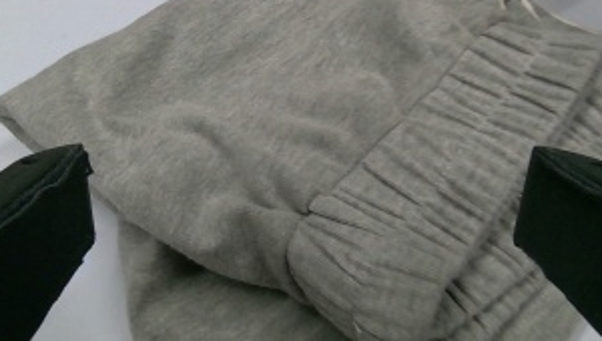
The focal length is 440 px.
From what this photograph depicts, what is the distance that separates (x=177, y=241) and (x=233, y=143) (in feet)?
0.13

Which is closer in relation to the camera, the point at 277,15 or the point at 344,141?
the point at 344,141

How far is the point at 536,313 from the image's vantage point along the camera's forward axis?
0.14 meters

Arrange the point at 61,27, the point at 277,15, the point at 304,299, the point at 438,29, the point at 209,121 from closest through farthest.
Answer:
the point at 304,299
the point at 209,121
the point at 438,29
the point at 277,15
the point at 61,27

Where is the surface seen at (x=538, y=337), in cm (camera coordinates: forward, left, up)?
(13.9, -7.2, -5.1)

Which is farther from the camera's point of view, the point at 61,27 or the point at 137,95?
the point at 61,27

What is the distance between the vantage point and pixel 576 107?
15.9 centimetres

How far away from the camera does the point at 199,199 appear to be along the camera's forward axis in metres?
0.14

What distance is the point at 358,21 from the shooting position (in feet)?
0.62

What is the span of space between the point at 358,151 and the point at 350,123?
0.01 meters

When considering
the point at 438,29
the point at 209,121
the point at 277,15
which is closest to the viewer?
the point at 209,121

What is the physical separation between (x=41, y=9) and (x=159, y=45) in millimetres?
116

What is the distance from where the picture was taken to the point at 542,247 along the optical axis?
0.288 ft

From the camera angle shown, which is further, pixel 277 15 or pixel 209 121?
pixel 277 15

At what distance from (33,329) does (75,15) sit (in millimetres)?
218

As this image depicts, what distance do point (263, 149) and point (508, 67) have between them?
0.10 metres

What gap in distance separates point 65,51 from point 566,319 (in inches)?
9.88

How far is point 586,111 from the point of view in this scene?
0.17 meters

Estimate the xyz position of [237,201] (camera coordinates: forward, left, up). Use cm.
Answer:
(13.4, 2.0, -0.9)

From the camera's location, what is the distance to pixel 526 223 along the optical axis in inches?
3.61

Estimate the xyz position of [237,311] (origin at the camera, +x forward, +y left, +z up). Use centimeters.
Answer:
(14.3, 2.1, -4.6)

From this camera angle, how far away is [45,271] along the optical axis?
7.3 centimetres

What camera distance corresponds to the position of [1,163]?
18.1 centimetres
